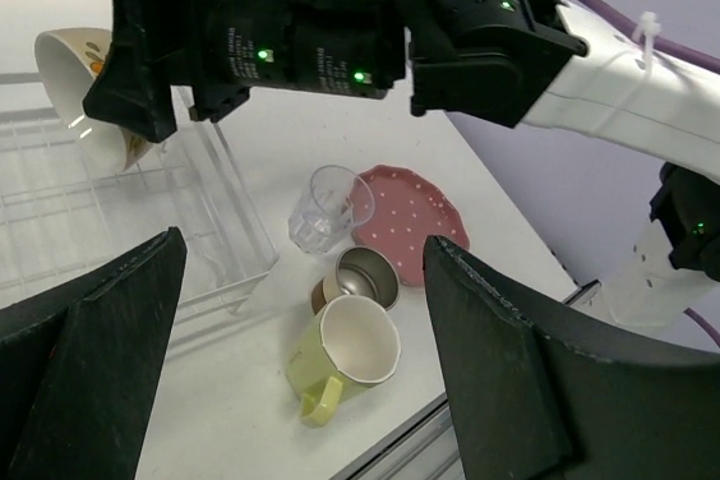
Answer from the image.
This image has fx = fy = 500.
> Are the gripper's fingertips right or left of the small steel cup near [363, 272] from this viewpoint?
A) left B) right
A
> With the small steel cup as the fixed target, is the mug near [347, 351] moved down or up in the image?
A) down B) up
B
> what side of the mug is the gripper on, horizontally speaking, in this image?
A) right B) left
B
